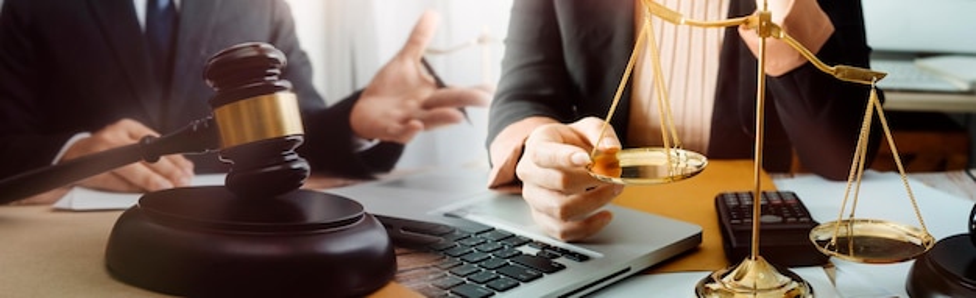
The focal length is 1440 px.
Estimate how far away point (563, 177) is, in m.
0.960
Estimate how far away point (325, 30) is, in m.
0.984
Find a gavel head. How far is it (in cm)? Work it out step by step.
Pixel: (256, 120)
Opposite edges: (239, 44), (273, 195)
Size in the image = √((273 − 239)² + (195 − 44)²) = 155 px
Actual size ≈ 9.2 cm
Distance = focal length × actual size / size in the image = 1440 × 9.2 / 155 = 85.5 cm
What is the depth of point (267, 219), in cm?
85.5
